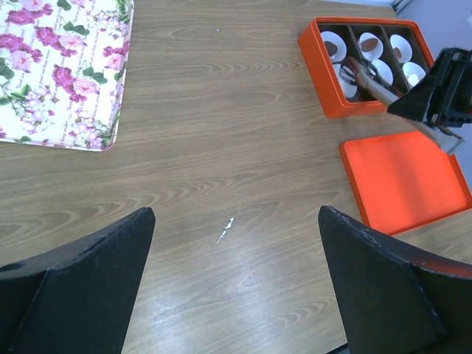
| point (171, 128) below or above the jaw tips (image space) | Above. |
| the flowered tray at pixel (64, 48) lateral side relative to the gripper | Left. |
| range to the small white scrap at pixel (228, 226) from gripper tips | 307 millimeters. |
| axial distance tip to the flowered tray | 352 millimeters. |
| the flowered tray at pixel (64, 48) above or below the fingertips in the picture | Above. |
